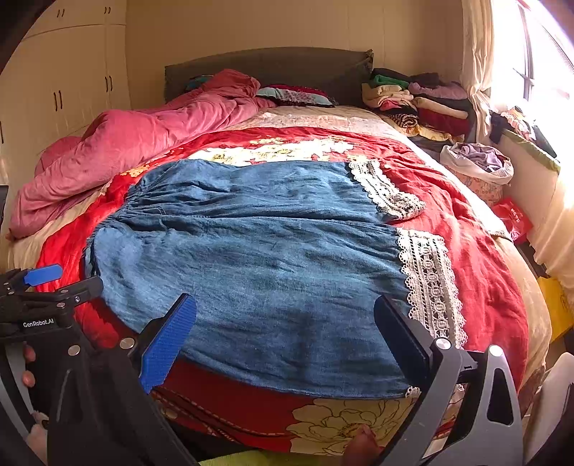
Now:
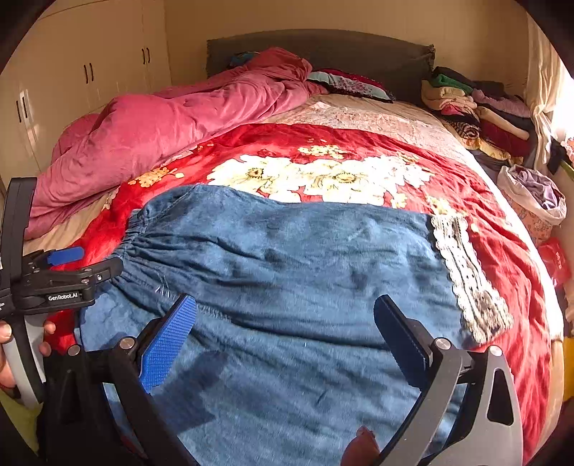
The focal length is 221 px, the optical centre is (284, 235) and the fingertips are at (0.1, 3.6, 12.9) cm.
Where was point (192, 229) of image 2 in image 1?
[181, 180]
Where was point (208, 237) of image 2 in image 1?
[192, 181]
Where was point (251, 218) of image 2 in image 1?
[218, 175]
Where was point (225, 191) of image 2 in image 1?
[200, 162]
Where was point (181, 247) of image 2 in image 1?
[173, 191]
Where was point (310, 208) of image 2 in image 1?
[258, 166]
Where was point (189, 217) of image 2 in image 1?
[177, 175]
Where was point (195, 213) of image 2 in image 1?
[181, 173]
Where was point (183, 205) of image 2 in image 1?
[172, 171]
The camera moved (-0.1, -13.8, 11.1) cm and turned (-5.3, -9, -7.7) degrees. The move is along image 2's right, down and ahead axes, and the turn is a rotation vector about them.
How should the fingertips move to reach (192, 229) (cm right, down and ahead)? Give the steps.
Same point in image 1: (181, 180)
Lens distortion: too large to triangulate
Depth by eye ≈ 23.8 cm
Right of the camera ≈ -10.6 cm
Down from the camera ≈ -0.7 cm
From the fingertips = (right, down, depth) - fingertips = (-10.6, -0.7, 23.8) - (0.1, 3.6, 12.9) = (-10.7, -4.3, 10.9) cm
Between the fingers? no
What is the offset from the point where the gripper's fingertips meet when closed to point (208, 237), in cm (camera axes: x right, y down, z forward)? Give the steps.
Same point in image 1: (192, 181)
Lens distortion: too large to triangulate
Depth by eye ≈ 23.3 cm
Right of the camera ≈ -8.4 cm
Down from the camera ≈ 0.2 cm
From the fingertips = (right, down, depth) - fingertips = (-8.4, 0.2, 23.3) - (0.1, 3.6, 12.9) = (-8.5, -3.4, 10.4) cm
Between the fingers? no
